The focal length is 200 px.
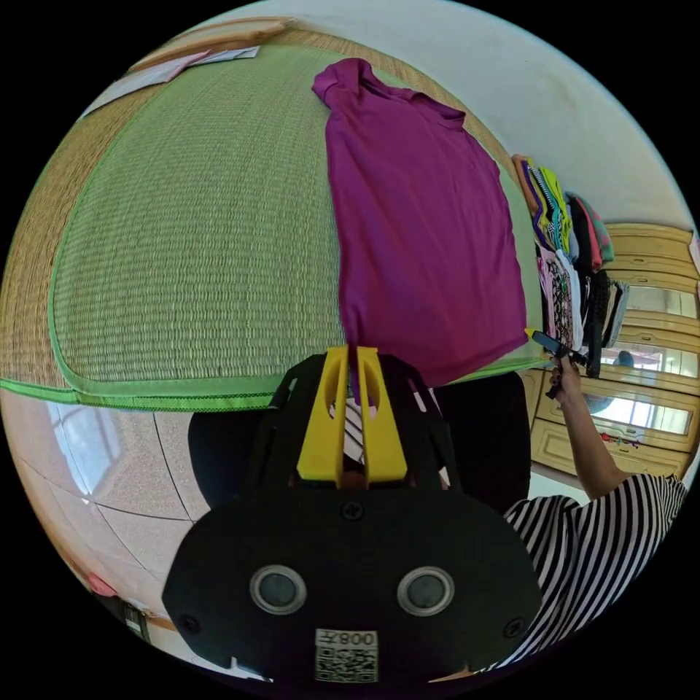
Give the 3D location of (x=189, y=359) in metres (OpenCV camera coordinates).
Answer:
(-0.158, 0.002, 0.161)

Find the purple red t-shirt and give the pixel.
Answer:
(418, 241)

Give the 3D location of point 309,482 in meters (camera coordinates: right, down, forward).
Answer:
(-0.015, 0.043, 0.062)

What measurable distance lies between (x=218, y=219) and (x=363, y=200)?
0.175m

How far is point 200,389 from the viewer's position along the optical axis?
168mm

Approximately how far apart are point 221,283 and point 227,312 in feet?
0.100

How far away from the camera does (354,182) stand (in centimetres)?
20.9

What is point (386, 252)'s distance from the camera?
0.232 metres

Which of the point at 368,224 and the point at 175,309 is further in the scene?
the point at 368,224

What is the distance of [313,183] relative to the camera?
0.197 meters

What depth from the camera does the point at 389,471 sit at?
0.205ft

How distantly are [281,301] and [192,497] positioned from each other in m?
1.218

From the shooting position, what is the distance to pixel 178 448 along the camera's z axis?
69.2 centimetres

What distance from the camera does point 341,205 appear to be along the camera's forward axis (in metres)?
0.214

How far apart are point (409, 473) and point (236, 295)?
0.205 m

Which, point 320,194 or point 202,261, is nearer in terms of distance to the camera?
point 202,261

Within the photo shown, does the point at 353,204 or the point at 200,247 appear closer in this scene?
the point at 200,247

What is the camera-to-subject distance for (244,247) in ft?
0.585
